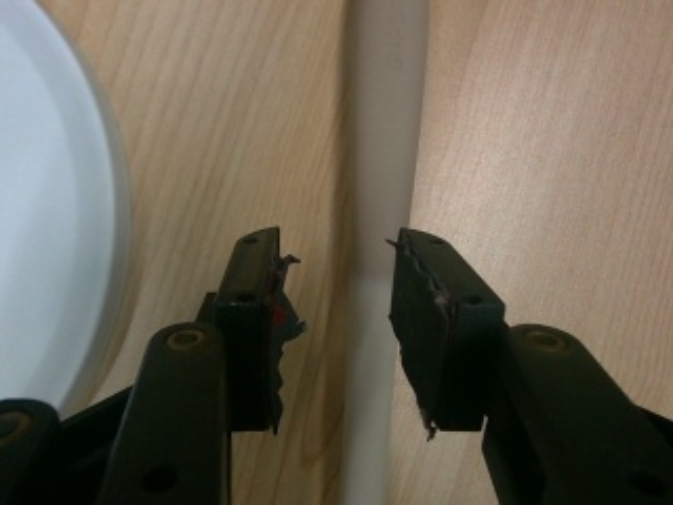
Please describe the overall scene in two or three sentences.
A black gripper with worn, ragged pads on its inner faces is held open over a light wood-grained surface. A long, narrow, pale object runs from the top to the bottom of the view, passing between the jaws. Part of a smooth white object with a curved rim, resembling a plate, is visible on the left.
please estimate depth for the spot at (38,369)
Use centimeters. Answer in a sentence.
The image puts the spot at (38,369) at a depth of 13.1 centimetres.
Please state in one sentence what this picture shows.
The picture shows the two dark jaws of an open gripper above a long, pale, smooth object lying on a light wooden surface, with part of a white rounded object at the left.
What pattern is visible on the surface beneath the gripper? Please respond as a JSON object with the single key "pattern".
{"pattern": "wood grain"}
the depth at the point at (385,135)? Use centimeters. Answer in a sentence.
Seen from the camera, the point at (385,135) lies at a depth of 14.1 centimetres.
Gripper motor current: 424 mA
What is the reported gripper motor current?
424 mA
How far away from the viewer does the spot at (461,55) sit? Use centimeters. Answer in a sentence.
The spot at (461,55) lies at roughly 15.7 centimetres from the camera.
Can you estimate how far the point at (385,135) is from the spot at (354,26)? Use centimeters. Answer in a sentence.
Going straight from the spot at (354,26) to the point at (385,135) covers 3.9 centimetres.
